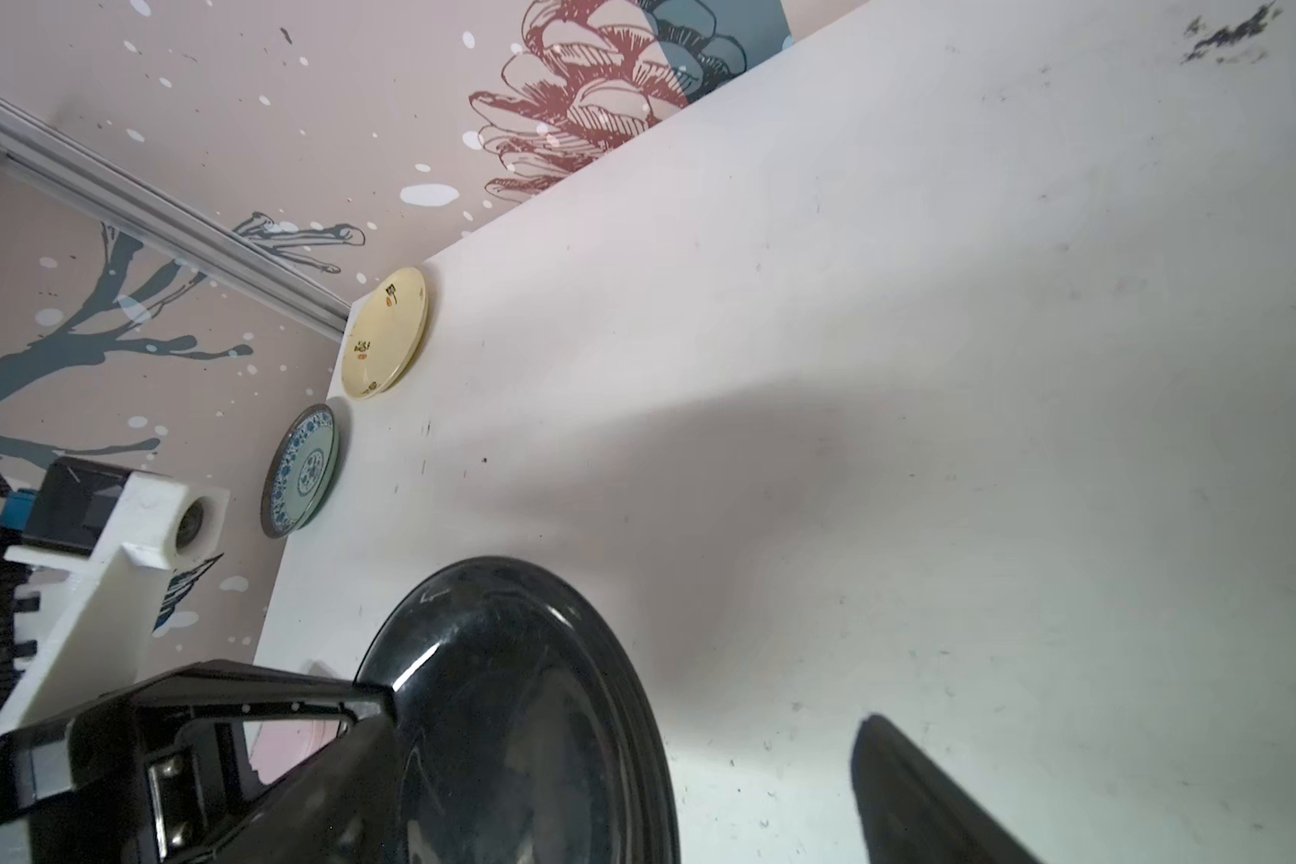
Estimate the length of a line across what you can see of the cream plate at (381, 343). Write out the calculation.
Actual size ≈ 15.0 cm
Edges: (356, 398), (416, 269)
Apparent size = sqrt((416 - 356)^2 + (398 - 269)^2) = 142 px
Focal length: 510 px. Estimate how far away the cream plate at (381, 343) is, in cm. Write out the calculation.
Distance from the camera = focal length * actual size / apparent size = 510 * 15.0 / 142 = 53.9 cm
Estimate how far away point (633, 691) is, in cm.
14.3
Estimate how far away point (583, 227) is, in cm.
44.0
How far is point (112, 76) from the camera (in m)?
0.447
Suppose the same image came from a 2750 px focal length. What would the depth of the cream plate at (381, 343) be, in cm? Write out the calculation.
Distance from the camera = focal length * actual size / apparent size = 2750 * 15.0 / 142 = 290.5 cm
